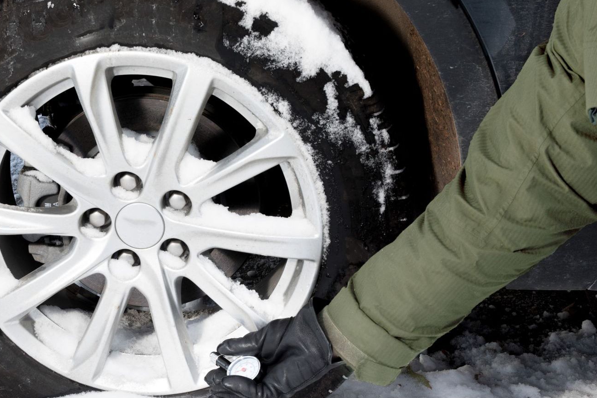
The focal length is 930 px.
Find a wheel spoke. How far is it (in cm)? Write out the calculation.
Position in the image: (248, 235)
Edge pixels: (167, 228), (320, 240)
Size in pixels = sqrt((320 - 167)^2 + (240 - 228)^2) = 153 px
Real size ≈ 19.3 cm
Depth = focal length * real size / size in pixels = 930 * 19.3 / 153 = 117.3 cm
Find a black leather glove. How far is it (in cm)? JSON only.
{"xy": [279, 373], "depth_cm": 116.6}
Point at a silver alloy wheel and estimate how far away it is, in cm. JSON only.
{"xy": [137, 222], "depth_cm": 118.0}
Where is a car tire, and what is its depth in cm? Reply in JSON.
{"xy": [33, 46], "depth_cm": 111.0}
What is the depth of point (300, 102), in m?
1.09
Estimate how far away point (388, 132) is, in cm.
110.3
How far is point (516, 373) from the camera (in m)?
1.39
